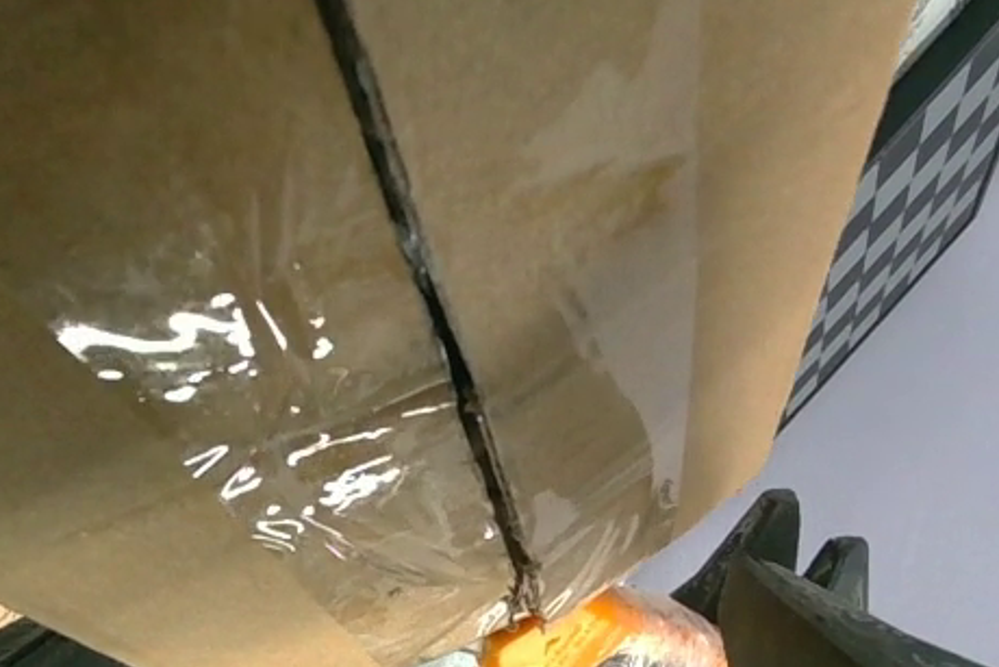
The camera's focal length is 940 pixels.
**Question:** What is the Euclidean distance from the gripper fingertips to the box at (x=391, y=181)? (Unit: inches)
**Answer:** 3.7

